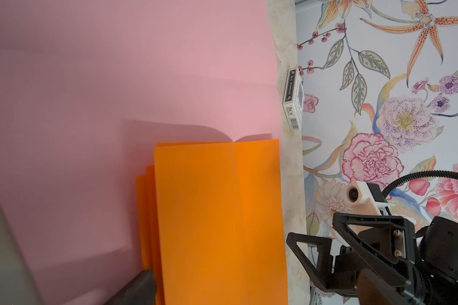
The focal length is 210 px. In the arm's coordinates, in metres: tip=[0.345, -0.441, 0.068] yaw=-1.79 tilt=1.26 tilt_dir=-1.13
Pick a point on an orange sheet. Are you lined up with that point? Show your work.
Orange sheet: at (217, 182)
Going straight down, the gripper lands at: (177, 269)
Gap right in the image ≈ 0.033 m
Gap up in the image ≈ 0.047 m
Image right, in the arm's axes = (cos(yaw), sin(yaw)) = (cos(-1.79), sin(-1.79)) = (-0.217, -0.976)
Image up, in the arm's axes = (-sin(yaw), cos(yaw)) = (0.976, -0.217)
Move = gap right * image right + gap up * image up = 0.033 * (-0.217, -0.976) + 0.047 * (0.976, -0.217) = (0.039, -0.042) m
New position = tip + move = (0.345, -0.441) + (0.039, -0.042) = (0.384, -0.483) m
Length of the move = sqrt(0.039^2 + (-0.042)^2) = 0.057 m
Lined up (within 0.02 m)? 0.057 >= 0.02, so no
